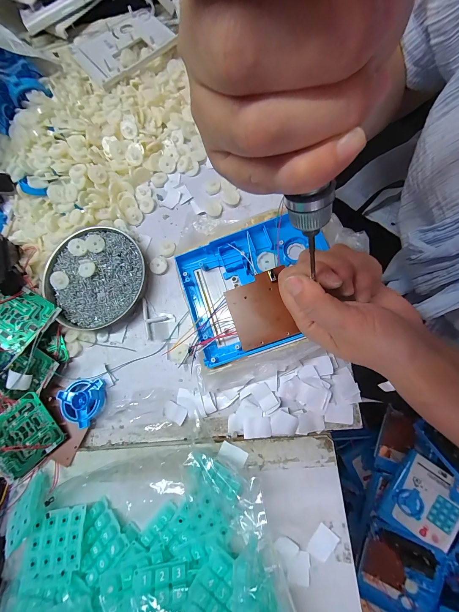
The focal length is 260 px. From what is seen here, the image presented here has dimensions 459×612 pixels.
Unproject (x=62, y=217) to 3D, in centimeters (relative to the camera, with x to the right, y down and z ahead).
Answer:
(-22.9, -12.1, 36.0)

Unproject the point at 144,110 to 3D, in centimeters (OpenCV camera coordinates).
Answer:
(-12.5, -28.9, 38.6)

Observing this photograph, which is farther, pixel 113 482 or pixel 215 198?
pixel 215 198

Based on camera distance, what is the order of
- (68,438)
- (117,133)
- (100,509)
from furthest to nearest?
(117,133), (68,438), (100,509)

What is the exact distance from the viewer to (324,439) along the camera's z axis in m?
0.27

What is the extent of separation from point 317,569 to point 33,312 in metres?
0.42

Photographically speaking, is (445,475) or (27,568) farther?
(445,475)

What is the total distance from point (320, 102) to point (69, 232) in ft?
1.22

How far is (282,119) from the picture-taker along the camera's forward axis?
0.260ft

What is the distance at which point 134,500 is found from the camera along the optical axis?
0.29 metres

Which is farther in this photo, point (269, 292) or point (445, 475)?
point (445, 475)

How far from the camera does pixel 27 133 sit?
36.4cm

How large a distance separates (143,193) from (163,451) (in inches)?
13.29

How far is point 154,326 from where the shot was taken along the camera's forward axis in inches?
13.18

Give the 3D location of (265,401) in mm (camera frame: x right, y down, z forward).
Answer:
(40, 107, 293)

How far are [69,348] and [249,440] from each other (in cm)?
25.0

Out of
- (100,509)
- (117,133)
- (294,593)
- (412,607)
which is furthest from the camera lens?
(412,607)

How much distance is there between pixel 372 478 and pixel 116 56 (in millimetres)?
989

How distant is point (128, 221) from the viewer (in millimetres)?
367

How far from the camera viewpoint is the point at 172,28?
1.384ft

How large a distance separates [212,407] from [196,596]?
0.15m

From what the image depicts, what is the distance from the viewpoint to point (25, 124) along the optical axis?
14.26 inches

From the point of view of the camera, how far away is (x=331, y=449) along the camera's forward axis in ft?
0.88
